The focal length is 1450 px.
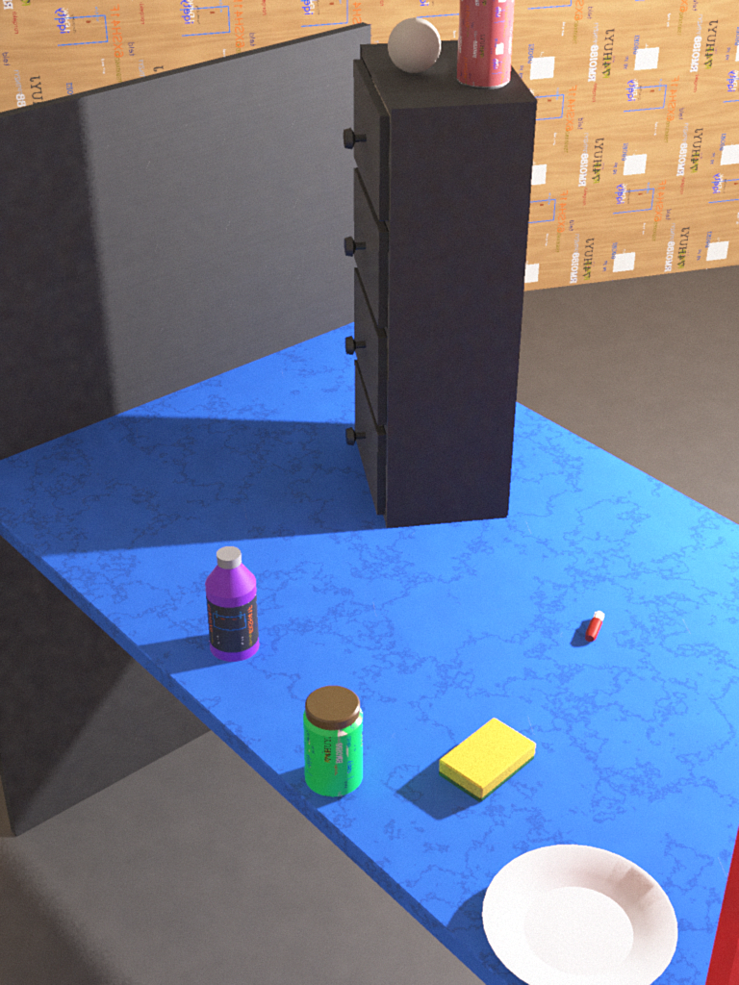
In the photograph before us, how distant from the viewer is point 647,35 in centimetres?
407.4

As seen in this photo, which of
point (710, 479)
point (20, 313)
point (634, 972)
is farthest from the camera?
point (710, 479)

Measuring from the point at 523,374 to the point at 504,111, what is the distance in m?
2.268

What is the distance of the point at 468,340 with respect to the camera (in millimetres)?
1932

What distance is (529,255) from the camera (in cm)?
436.7

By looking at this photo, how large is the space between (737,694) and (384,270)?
27.36 inches

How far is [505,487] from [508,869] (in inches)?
26.54

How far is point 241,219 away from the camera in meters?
2.335

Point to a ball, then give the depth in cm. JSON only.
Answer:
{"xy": [414, 45], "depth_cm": 180.1}

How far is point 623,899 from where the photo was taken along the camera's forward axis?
5.012ft

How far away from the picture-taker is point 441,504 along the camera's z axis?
207.8cm

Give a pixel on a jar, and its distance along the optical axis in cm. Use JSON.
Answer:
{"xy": [333, 741], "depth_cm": 160.0}

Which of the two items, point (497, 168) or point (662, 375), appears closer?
point (497, 168)

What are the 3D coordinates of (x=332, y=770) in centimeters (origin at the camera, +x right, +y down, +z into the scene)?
(-4.1, 31.0, 162.5)

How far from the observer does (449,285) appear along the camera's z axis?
188.2cm

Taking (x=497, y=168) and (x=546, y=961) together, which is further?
(x=497, y=168)

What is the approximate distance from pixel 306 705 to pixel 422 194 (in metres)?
0.651

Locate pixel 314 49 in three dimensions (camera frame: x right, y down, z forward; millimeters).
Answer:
(-87, -695, 2280)

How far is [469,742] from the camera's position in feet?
5.559
